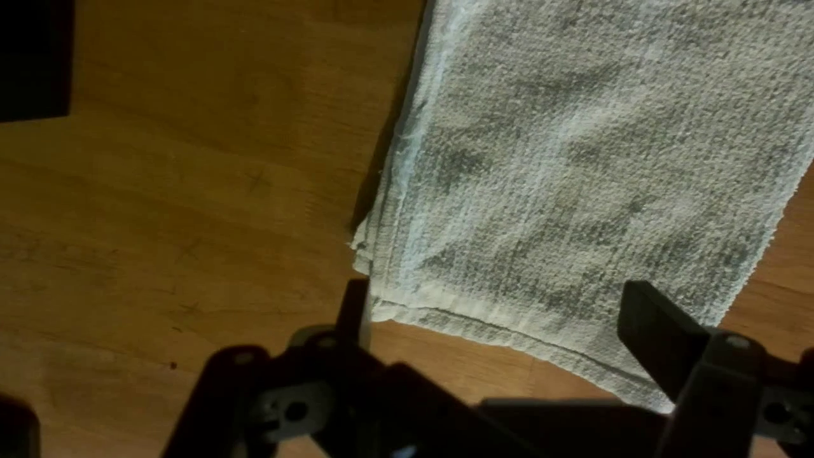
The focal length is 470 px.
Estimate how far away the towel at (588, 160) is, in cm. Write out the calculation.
True span ≈ 19.3 cm
Edges: (405, 102), (778, 220)
Span in pixels = sqrt((778 - 405)^2 + (220 - 102)^2) = 391 px
Depth = focal length * true span / span in pixels = 470 * 19.3 / 391 = 23.2 cm
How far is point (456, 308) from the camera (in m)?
0.267
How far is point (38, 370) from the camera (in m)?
0.324
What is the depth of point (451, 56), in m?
0.222
